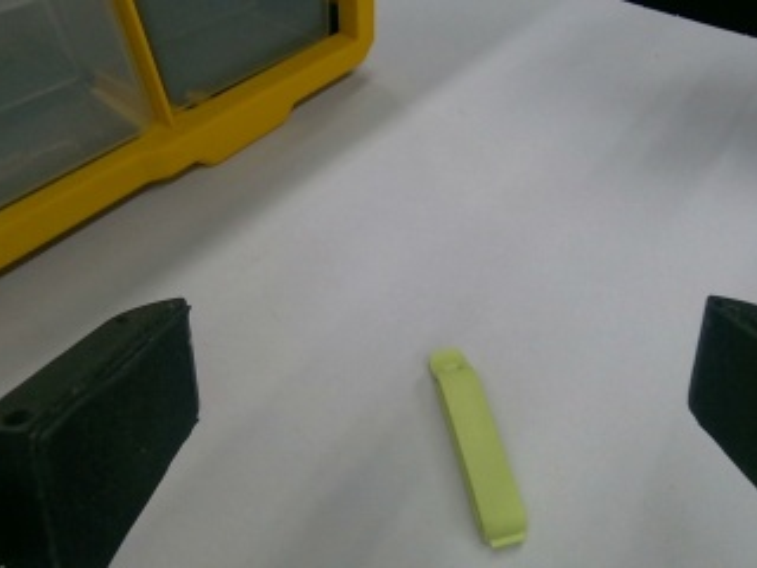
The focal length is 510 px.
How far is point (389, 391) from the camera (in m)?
0.177
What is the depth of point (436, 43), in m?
0.340
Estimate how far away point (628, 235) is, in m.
0.229
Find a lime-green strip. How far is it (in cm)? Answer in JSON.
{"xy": [500, 514], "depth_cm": 14.3}
